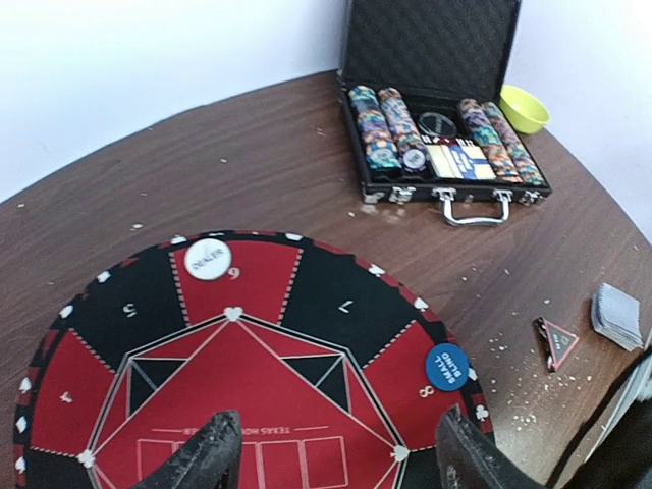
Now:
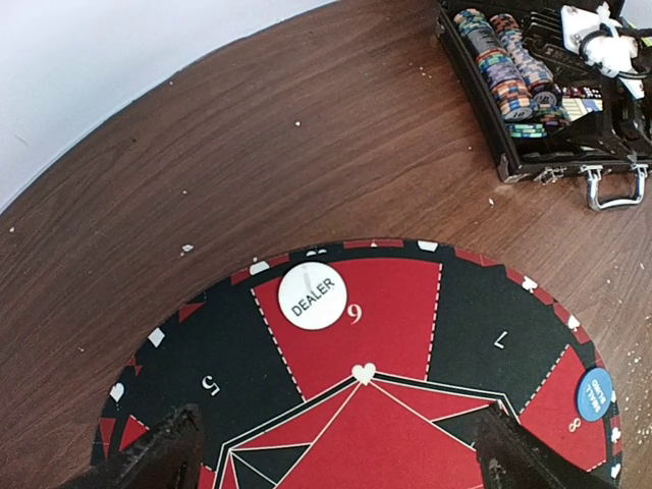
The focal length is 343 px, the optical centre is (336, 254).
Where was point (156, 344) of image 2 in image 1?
[101, 281]
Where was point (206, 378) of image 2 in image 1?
[128, 305]
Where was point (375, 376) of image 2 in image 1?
[241, 316]
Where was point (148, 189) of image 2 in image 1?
[121, 190]
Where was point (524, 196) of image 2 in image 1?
[382, 212]
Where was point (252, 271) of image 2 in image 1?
[172, 242]
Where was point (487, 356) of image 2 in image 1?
[333, 316]
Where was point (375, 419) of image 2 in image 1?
[236, 348]
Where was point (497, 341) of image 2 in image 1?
[342, 307]
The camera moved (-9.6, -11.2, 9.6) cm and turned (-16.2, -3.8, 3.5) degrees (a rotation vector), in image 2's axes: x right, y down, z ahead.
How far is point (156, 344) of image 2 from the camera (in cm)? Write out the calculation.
In image 1: (101, 281)
Lens distortion: too large to triangulate
Depth by eye ≈ 22.4 cm
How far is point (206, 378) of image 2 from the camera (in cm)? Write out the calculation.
In image 1: (128, 305)
Lens distortion: too large to triangulate
Depth by eye ≈ 22.1 cm
